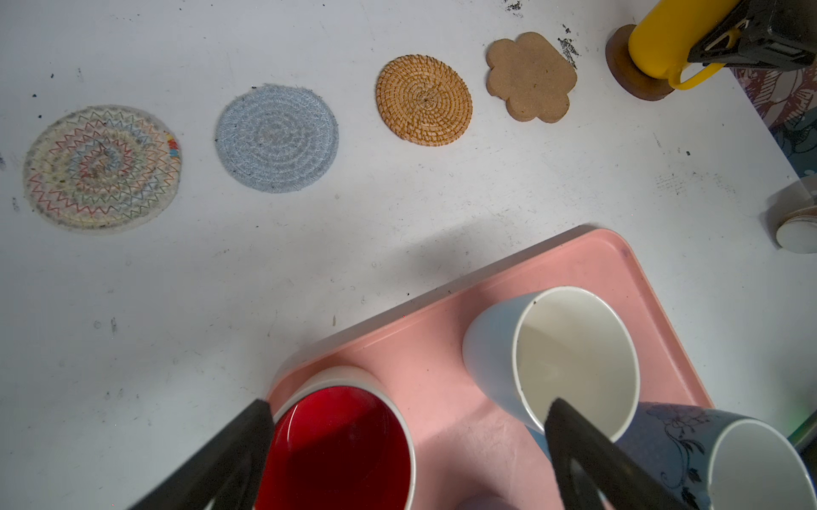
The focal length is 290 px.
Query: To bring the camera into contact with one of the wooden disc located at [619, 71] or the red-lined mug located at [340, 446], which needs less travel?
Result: the red-lined mug
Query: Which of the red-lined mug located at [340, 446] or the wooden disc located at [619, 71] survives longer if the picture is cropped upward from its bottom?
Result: the wooden disc
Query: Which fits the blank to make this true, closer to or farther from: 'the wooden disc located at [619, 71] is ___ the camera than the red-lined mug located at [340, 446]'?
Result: farther from
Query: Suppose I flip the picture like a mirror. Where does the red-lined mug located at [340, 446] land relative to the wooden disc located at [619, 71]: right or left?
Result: right
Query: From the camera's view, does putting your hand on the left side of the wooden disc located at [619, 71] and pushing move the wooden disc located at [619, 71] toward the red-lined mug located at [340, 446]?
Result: no
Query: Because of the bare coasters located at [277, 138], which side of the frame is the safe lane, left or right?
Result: right
